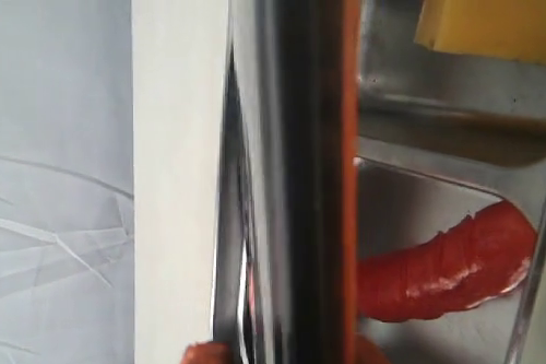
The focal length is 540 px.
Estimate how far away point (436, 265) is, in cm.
18.5
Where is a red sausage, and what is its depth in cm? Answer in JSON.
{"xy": [476, 261], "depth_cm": 17.4}
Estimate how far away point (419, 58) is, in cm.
21.8
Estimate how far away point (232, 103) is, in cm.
22.7
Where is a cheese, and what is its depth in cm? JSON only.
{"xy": [537, 32], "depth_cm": 15.6}
